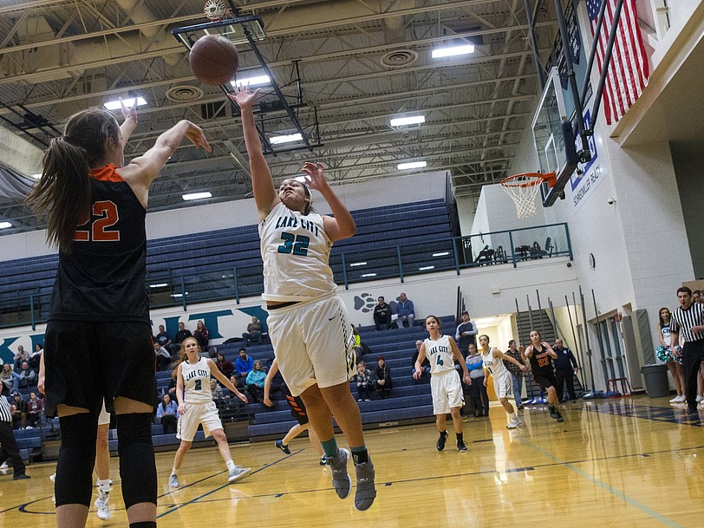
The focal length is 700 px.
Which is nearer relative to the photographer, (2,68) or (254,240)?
(2,68)

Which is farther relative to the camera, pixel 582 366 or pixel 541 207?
pixel 541 207

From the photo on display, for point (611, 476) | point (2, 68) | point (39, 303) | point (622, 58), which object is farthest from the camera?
point (39, 303)

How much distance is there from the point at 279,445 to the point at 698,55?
8594 mm

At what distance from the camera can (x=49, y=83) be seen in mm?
18804

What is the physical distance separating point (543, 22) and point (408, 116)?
16.1 ft

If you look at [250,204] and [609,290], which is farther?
[250,204]

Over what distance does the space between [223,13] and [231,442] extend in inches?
361

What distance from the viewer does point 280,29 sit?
16.1 m

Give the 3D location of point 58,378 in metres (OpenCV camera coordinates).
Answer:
(-0.95, 0.37, 2.20)

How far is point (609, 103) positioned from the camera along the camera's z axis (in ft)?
47.7

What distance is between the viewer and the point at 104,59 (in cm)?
1637

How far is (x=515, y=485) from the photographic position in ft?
17.5

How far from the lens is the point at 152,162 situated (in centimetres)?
264

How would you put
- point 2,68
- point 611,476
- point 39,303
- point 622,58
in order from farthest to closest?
point 39,303 > point 2,68 > point 622,58 > point 611,476

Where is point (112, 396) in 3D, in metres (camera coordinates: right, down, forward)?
(-0.80, 0.45, 2.30)

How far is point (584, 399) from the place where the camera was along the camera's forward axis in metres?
17.2

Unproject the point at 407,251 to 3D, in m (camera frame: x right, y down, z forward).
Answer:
(1.58, -0.34, 20.21)

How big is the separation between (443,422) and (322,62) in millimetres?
13185

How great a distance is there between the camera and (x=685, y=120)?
13.8 metres

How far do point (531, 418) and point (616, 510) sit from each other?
32.6ft

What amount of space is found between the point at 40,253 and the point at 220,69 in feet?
72.5

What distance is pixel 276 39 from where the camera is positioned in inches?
696
